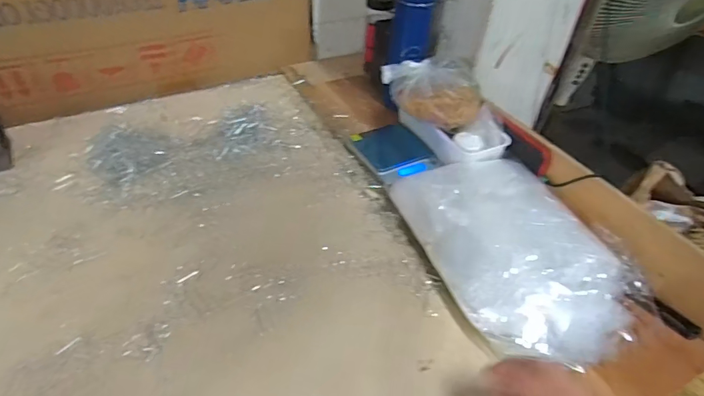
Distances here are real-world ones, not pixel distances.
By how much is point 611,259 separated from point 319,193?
1.249 feet

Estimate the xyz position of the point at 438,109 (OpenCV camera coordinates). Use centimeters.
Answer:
(12.6, -13.0, 63.6)

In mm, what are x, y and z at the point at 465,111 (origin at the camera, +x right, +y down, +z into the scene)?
(163, -125, 631)

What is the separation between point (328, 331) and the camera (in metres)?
0.47

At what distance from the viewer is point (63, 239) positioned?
0.55 metres

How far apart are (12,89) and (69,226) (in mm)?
302

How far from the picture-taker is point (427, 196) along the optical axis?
0.57 meters

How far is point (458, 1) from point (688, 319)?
539mm

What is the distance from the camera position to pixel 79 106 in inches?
30.21

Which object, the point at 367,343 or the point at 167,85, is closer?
the point at 367,343

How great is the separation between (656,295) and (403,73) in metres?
0.44

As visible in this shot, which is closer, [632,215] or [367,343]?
[367,343]

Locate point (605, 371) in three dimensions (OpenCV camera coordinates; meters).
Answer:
(0.266, 0.182, 0.458)

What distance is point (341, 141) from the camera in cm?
72.3

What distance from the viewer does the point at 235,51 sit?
2.728 ft

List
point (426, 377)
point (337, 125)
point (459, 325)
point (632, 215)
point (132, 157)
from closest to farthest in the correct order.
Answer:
point (426, 377) → point (459, 325) → point (632, 215) → point (132, 157) → point (337, 125)

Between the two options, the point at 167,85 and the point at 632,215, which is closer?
the point at 632,215

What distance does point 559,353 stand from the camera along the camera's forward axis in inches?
17.19

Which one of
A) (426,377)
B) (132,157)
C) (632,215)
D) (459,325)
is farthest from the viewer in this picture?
(132,157)

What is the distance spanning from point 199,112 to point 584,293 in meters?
0.65

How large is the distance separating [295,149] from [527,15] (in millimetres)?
421

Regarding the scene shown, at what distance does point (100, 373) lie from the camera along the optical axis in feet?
1.39

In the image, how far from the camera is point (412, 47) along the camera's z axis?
2.362 feet
